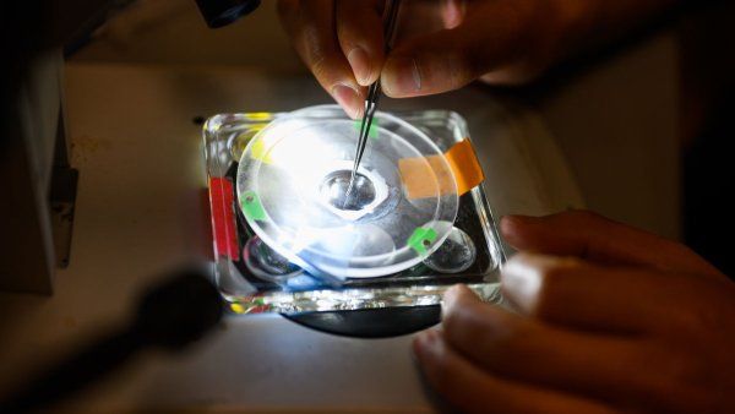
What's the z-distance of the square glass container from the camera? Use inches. roughly 13.0 inches
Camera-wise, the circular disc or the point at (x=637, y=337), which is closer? the point at (x=637, y=337)
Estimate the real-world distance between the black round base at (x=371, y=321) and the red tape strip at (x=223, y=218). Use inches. roughly 2.3 inches
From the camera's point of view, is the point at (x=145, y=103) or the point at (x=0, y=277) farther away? the point at (x=145, y=103)
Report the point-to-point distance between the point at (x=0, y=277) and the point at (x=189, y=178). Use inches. roughly 2.9 inches
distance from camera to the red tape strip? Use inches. roughly 13.4 inches
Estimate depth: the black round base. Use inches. roughly 13.0 inches
